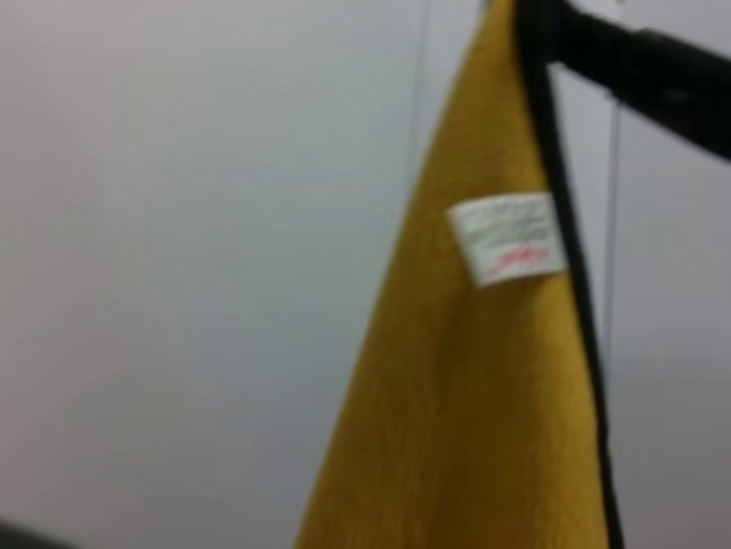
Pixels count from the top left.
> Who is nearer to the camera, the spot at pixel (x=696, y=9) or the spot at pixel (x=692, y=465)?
the spot at pixel (x=692, y=465)
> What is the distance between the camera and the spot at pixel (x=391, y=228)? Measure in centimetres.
60.8cm
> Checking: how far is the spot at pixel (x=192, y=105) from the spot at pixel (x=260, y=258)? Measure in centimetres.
11.1cm
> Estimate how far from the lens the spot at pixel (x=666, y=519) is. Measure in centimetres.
78.2cm
